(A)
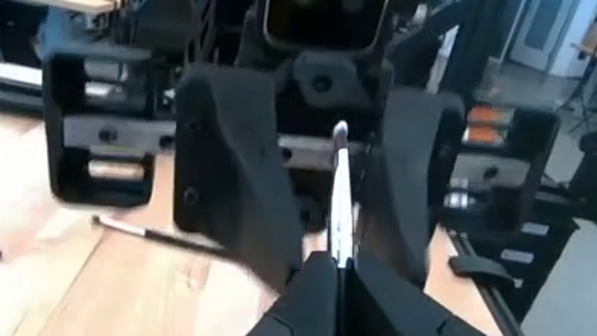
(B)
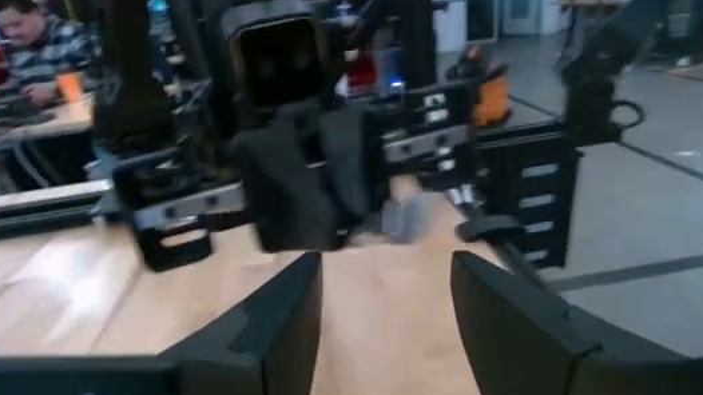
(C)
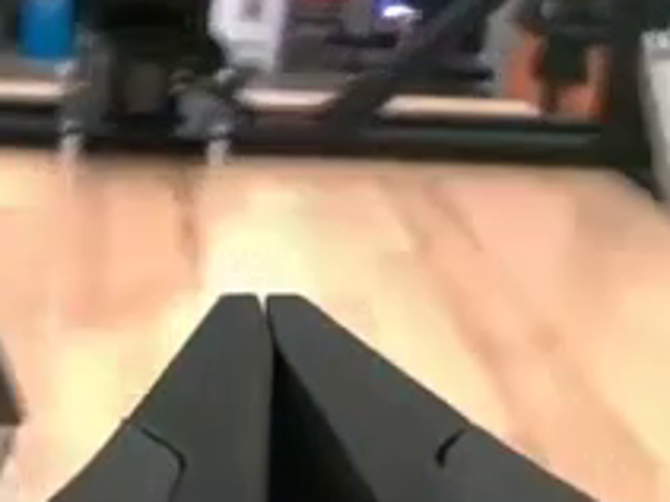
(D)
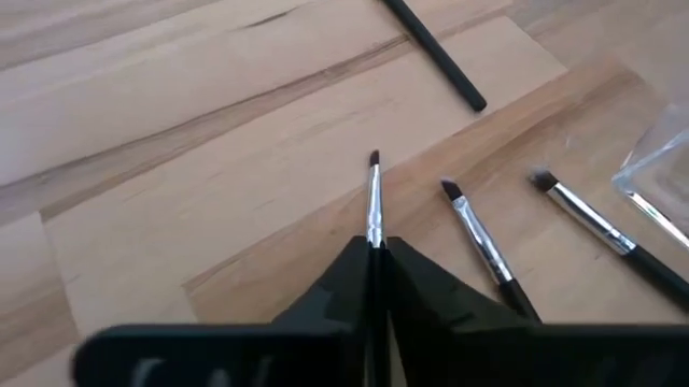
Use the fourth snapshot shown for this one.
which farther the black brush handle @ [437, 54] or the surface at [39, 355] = The black brush handle @ [437, 54].
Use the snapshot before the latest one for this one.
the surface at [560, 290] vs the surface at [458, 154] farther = The surface at [458, 154].
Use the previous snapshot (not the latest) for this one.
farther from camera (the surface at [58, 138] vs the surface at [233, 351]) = The surface at [58, 138].
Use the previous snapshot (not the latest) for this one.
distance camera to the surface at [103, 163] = 71.8 cm.
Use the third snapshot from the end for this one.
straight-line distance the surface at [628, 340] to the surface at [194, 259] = 20.2 cm.
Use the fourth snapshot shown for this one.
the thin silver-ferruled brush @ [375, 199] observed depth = 10.6 cm.
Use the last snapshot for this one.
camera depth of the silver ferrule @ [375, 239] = 10.2 cm.
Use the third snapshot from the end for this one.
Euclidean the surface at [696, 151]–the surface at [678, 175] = 40.0 cm.
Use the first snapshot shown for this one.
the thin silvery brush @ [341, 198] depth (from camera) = 11.4 cm.
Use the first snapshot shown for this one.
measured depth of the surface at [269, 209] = 12.1 cm.
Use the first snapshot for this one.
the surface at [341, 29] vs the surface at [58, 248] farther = The surface at [58, 248].
